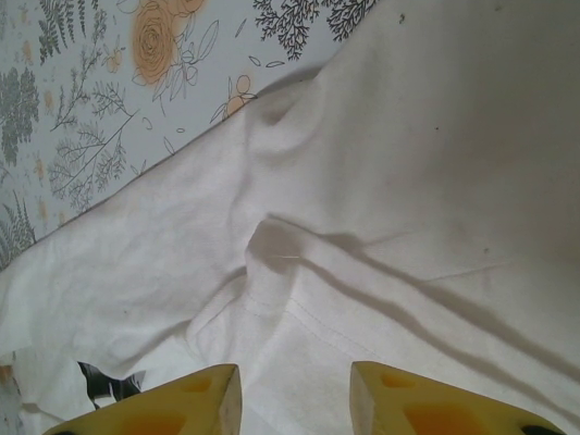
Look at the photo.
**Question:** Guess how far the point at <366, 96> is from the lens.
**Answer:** Relative to the camera, the point at <366, 96> sits at a depth of 143 mm.

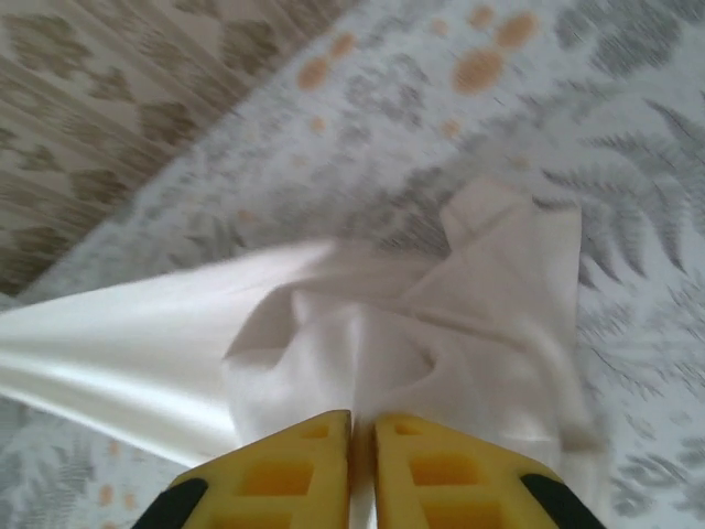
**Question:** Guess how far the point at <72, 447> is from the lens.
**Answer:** Relative to the camera, the point at <72, 447> sits at a depth of 472 mm.

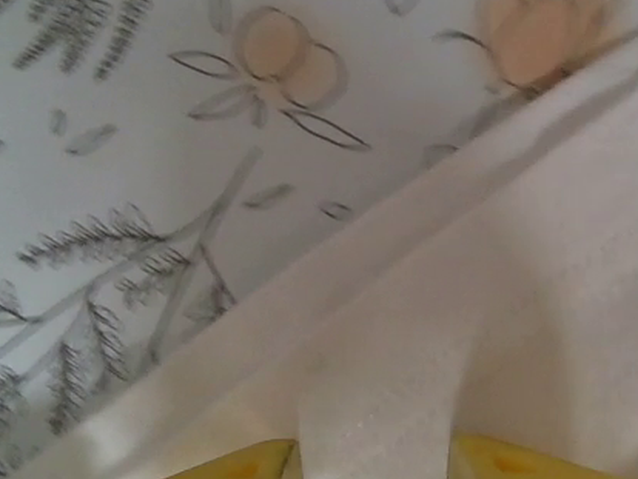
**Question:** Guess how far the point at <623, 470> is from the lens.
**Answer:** Relative to the camera, the point at <623, 470> sits at a depth of 87 mm.

